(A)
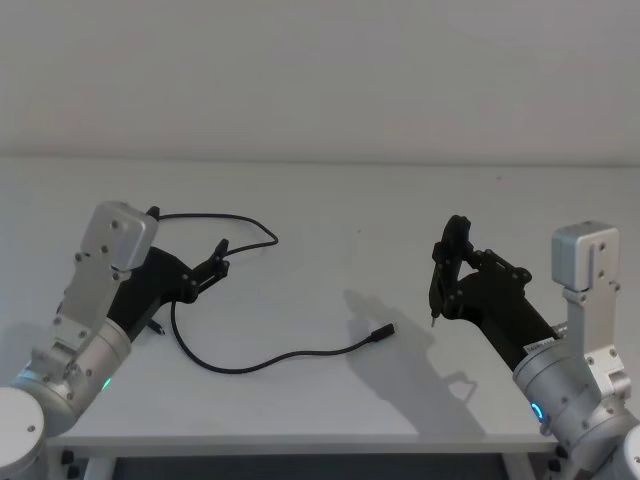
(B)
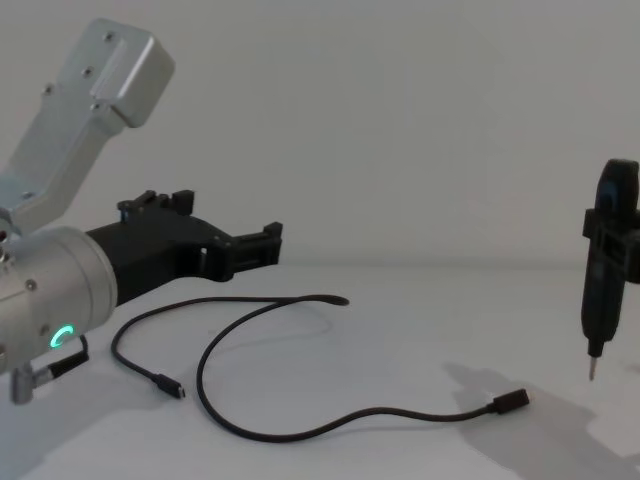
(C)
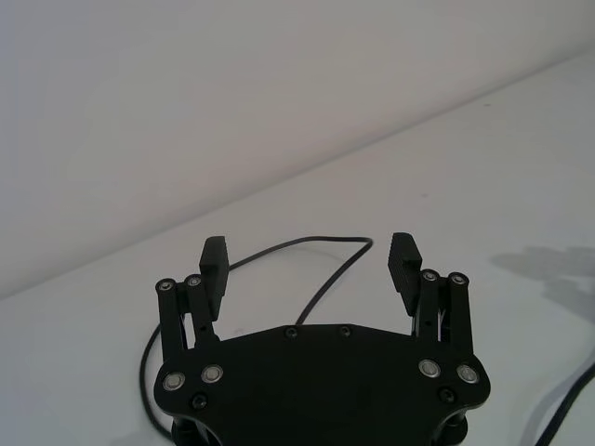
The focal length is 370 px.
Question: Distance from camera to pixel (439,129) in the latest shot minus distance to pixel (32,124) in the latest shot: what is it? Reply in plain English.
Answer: Depth difference is 199 mm.

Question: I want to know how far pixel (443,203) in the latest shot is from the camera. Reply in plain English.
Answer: Approximately 418 mm.

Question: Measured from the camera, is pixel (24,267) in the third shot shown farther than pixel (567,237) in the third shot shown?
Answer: yes

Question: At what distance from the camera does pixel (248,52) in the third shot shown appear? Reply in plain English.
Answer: It's roughly 420 mm from the lens.

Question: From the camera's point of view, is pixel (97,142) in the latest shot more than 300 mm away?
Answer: yes

